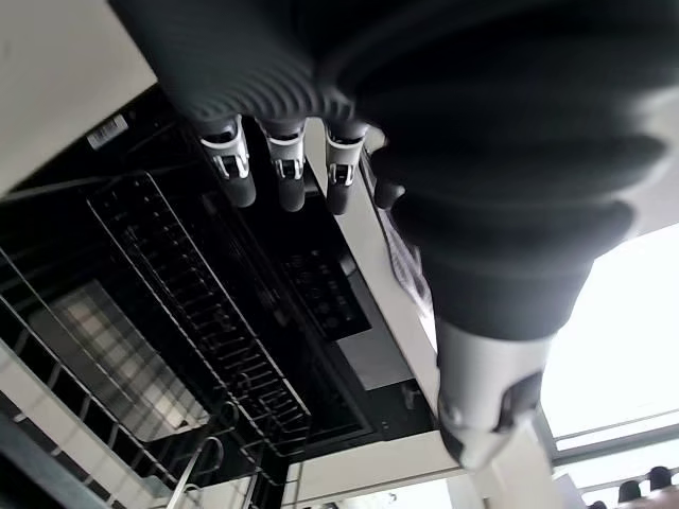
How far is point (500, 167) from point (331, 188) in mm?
123

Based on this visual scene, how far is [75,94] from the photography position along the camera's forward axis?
0.337m

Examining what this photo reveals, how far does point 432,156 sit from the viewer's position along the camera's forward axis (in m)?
0.070

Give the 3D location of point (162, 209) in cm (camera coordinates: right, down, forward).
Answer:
(-21.2, -7.5, 38.1)

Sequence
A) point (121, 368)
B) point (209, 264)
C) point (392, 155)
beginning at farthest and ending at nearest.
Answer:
1. point (121, 368)
2. point (209, 264)
3. point (392, 155)

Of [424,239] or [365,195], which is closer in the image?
[424,239]

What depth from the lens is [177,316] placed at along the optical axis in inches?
17.42

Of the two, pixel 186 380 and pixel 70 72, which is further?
pixel 186 380

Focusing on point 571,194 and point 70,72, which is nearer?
point 571,194

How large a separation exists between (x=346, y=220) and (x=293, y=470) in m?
0.449

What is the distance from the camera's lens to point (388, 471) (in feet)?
1.708

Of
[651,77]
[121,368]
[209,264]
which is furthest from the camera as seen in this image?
[121,368]

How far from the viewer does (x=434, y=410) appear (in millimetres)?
427

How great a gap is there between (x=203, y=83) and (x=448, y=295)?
0.286ft

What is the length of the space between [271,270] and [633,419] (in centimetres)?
226.3

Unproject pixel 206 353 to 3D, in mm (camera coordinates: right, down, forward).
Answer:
(-197, 114, 465)

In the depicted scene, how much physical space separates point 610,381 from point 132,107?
7.132 ft

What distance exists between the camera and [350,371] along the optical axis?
1.446 feet

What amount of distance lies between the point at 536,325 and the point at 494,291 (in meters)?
0.017

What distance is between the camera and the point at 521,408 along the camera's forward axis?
122mm

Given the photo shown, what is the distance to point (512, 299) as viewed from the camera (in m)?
0.083

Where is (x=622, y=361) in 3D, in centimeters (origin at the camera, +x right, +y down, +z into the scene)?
(135.7, 42.7, 158.5)

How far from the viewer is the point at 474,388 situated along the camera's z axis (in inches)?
4.58
